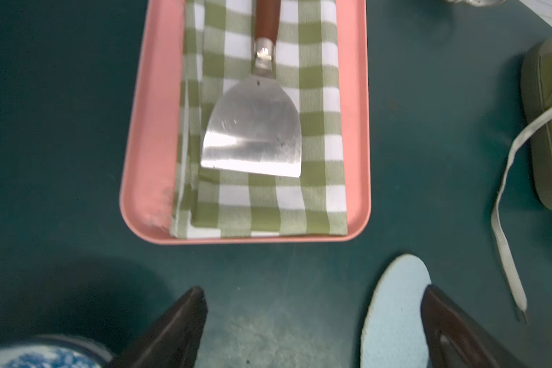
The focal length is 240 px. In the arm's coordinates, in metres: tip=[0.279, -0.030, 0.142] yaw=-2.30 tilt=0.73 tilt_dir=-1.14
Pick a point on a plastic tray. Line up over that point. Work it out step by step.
Plastic tray: pixel (150, 110)
Spot straight below the gripper: (263, 256)
Gap right in the image ~ -0.101 m
Gap up in the image ~ 0.118 m
Image right, in the arm's axes = (cos(yaw), sin(yaw)) = (cos(-2.30), sin(-2.30)) = (-0.666, -0.746)
Image up, in the arm's axes = (-sin(yaw), cos(yaw)) = (0.746, -0.666)
Move = gap right * image right + gap up * image up = -0.101 * (-0.666, -0.746) + 0.118 * (0.746, -0.666) = (0.155, -0.003) m
Goal = tip + move = (0.279, -0.030) + (0.155, -0.003) = (0.434, -0.033) m
Length of the move = sqrt(0.155**2 + (-0.003)**2) = 0.155 m
Lined up before the move (within 0.02 m)? 0.155 >= 0.02, so no
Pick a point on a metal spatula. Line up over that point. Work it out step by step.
Metal spatula: pixel (255, 131)
Spot straight below the gripper: (263, 256)
Gap right in the image ~ -0.014 m
Gap up in the image ~ 0.103 m
Image right, in the arm's axes = (cos(yaw), sin(yaw)) = (cos(-2.30), sin(-2.30)) = (-0.666, -0.746)
Image up, in the arm's axes = (-sin(yaw), cos(yaw)) = (0.746, -0.666)
Move = gap right * image right + gap up * image up = -0.014 * (-0.666, -0.746) + 0.103 * (0.746, -0.666) = (0.086, -0.058) m
Goal = tip + move = (0.279, -0.030) + (0.086, -0.058) = (0.365, -0.088) m
Length of the move = sqrt(0.086**2 + (-0.058)**2) = 0.104 m
Lined up before the move (within 0.02 m)? 0.104 >= 0.02, so no
